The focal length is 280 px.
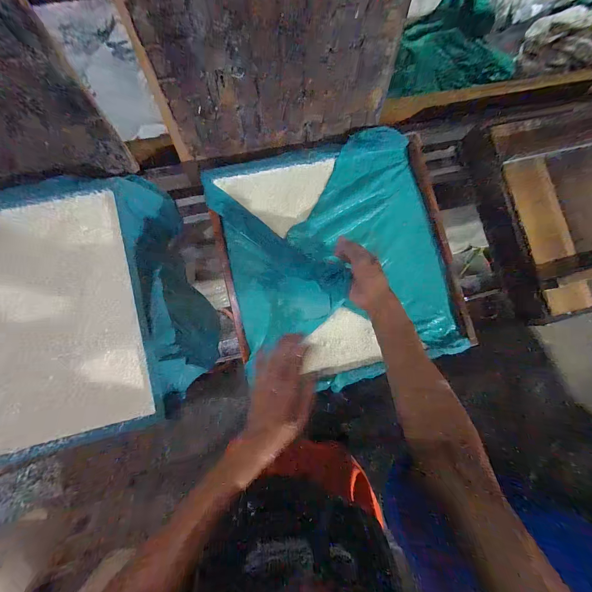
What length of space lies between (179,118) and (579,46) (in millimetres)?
1615

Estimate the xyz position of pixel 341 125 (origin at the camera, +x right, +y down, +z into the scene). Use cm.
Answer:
(10.1, -38.3, 62.1)

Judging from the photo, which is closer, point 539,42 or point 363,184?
point 363,184

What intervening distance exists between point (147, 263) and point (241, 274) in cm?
21.1

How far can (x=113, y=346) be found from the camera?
0.557 m

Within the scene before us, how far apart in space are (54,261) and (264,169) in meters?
0.473

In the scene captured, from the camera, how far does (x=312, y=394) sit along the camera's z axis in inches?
23.03

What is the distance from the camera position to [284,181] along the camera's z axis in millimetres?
636

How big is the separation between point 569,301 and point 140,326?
994mm

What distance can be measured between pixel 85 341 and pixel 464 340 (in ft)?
2.598

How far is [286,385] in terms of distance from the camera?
58.0cm

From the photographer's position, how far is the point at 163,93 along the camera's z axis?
0.504 meters

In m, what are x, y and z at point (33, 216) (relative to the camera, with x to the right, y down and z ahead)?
(-0.524, -0.159, 0.553)

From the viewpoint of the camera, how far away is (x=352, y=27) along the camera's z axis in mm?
487

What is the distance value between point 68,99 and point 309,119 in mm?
462

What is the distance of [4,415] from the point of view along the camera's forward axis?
0.536 m

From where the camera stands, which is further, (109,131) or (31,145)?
(109,131)

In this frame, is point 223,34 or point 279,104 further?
point 279,104

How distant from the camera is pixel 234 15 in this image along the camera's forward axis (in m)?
0.440

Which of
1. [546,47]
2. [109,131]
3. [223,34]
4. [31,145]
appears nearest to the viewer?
[223,34]

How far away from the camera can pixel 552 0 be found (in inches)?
46.58

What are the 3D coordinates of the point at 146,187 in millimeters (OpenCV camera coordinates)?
(-348, -254, 645)

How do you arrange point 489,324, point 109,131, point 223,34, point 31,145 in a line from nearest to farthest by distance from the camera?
point 223,34, point 31,145, point 109,131, point 489,324
